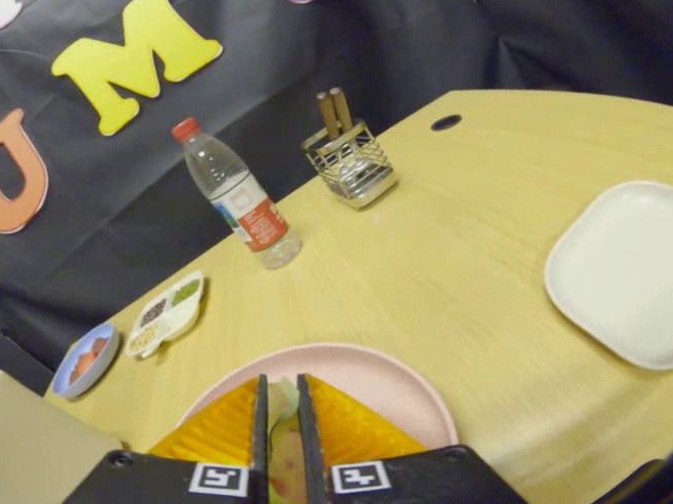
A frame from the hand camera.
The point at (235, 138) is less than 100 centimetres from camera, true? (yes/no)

Yes

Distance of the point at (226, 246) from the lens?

About 59.3 centimetres

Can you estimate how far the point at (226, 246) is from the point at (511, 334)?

About 52.1 centimetres

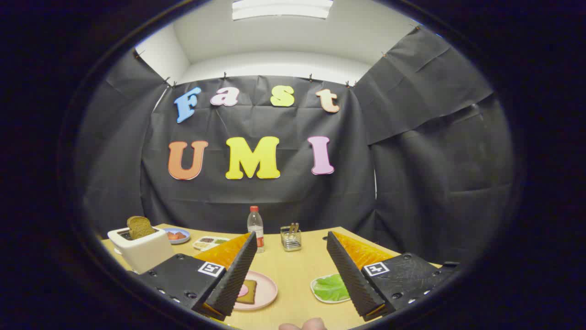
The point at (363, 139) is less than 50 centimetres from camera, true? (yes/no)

No

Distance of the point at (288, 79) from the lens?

About 110.8 centimetres

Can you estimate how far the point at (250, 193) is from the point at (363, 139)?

About 97.6 centimetres

